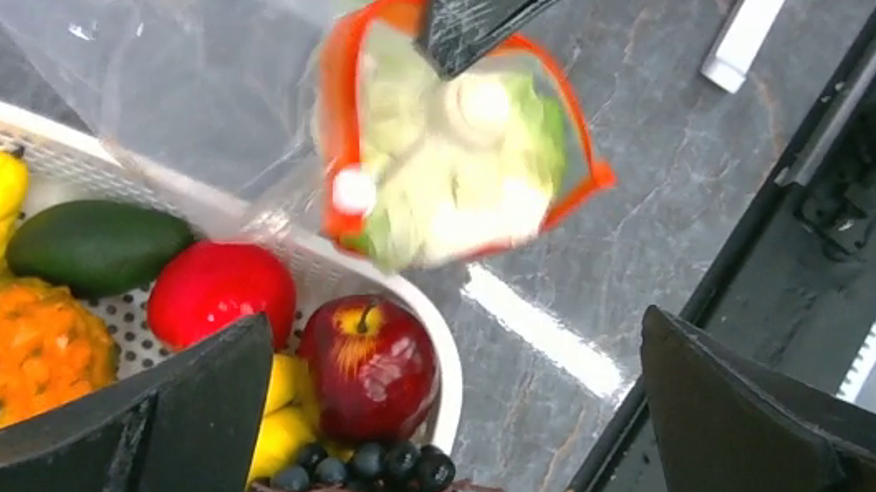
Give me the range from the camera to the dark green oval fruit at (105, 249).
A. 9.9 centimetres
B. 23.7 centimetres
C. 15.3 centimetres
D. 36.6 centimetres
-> D. 36.6 centimetres
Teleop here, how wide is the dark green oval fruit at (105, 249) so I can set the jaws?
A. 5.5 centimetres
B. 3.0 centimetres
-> A. 5.5 centimetres
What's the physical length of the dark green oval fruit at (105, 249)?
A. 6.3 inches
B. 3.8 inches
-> B. 3.8 inches
